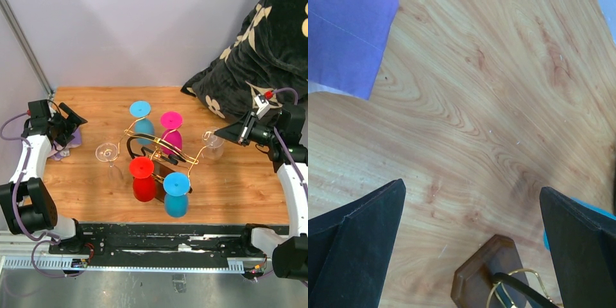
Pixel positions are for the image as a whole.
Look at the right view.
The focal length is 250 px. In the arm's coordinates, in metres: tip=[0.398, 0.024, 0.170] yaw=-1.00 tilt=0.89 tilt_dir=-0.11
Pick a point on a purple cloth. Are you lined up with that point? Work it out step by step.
Purple cloth: pixel (326, 39)
Where the gripper would land if lowered straight down: (383, 146)
Gap right in the picture ≈ -0.050 m
Gap up in the picture ≈ 0.095 m
Picture right, in the arm's axes = (cos(yaw), sin(yaw)) = (cos(-1.00), sin(-1.00)) = (0.540, -0.841)
Picture up, in the arm's axes = (-sin(yaw), cos(yaw)) = (0.841, 0.540)
Move = gap right × picture right + gap up × picture up = -0.050 × (0.540, -0.841) + 0.095 × (0.841, 0.540) = (0.053, 0.093) m
Target = tip + move = (0.398, 0.024) + (0.053, 0.093) = (0.451, 0.117) m
Length of the move = √(0.053² + 0.093²) = 0.107 m
Lined up (within 0.02 m)? 0.107 ≥ 0.02, so no
